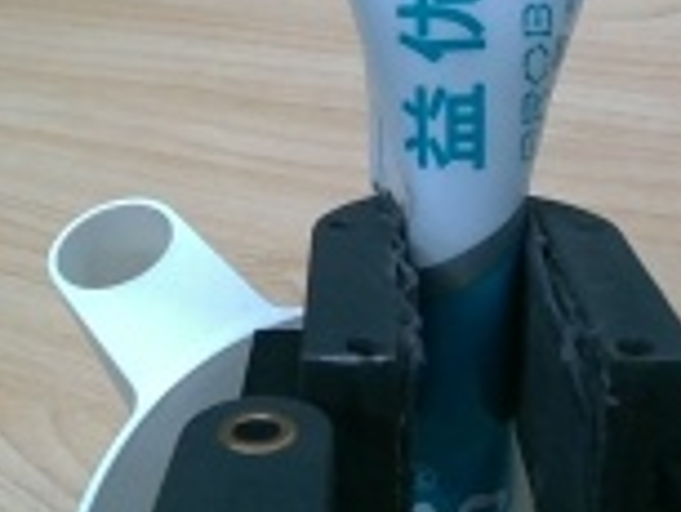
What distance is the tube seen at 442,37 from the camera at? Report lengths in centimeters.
Approximately 8.1 cm.
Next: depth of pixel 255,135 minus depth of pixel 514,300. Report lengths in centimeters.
Pixel 255,135 sits 24.4 cm further back.
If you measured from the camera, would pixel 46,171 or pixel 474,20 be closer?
Pixel 474,20 is nearer the lens.
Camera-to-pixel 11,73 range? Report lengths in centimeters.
Around 39.6 cm.
